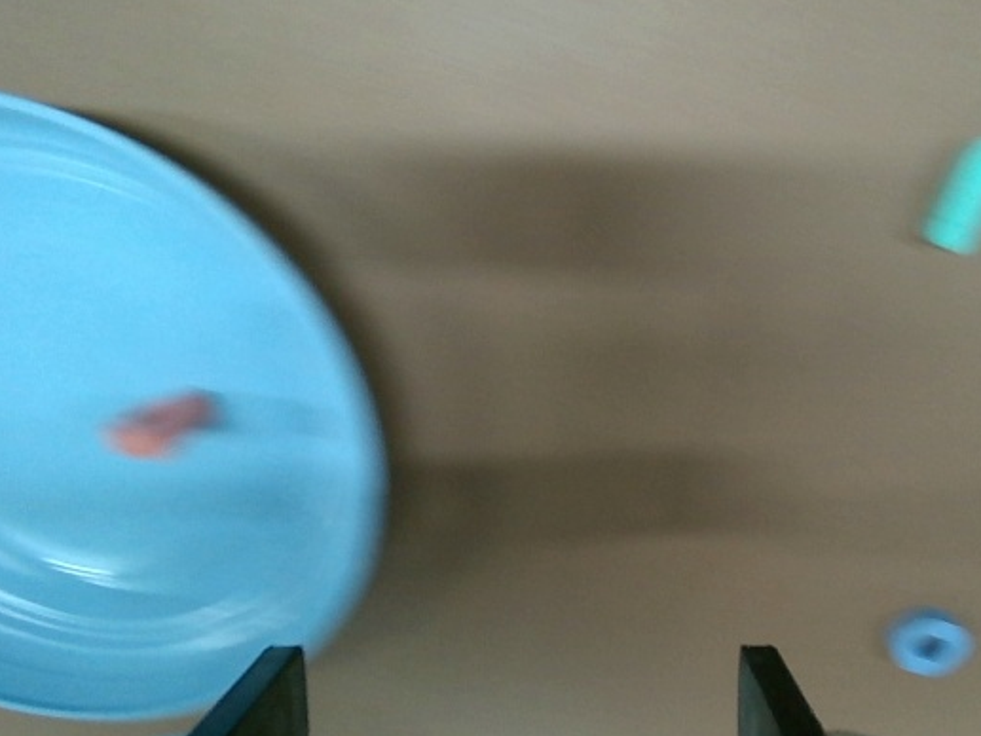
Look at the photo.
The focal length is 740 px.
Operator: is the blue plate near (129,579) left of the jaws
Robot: Yes
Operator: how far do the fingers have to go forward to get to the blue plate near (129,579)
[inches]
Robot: The blue plate near (129,579) is 3.3 in ahead.
